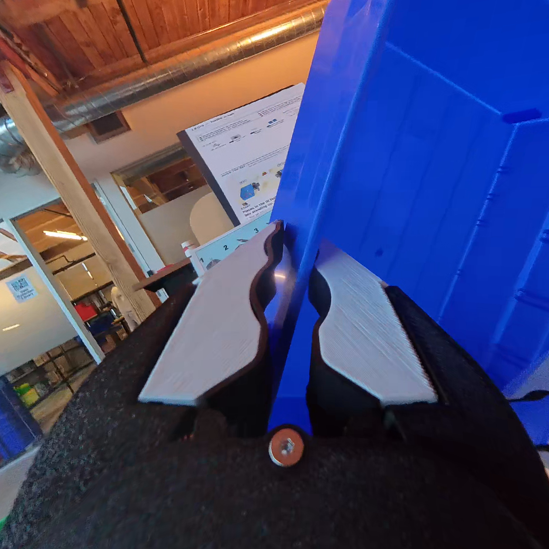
Pixel column 20, row 156 lies at roughly 2.94 metres from the camera.
The range from the camera to pixel column 80, row 57 is 3.16 metres.
By my estimate, pixel column 97, row 112 is 2.74 metres from the camera.
In this image, the depth of pixel column 173, row 134 is roughly 3.58 metres.
The distance from the camera to pixel column 63, row 175 is 2.27 metres.
The estimated depth of pixel column 10, row 316 from the camera is 3.54 metres.
Seen from the camera, pixel column 410, row 157 lies at a depth of 0.20 metres.
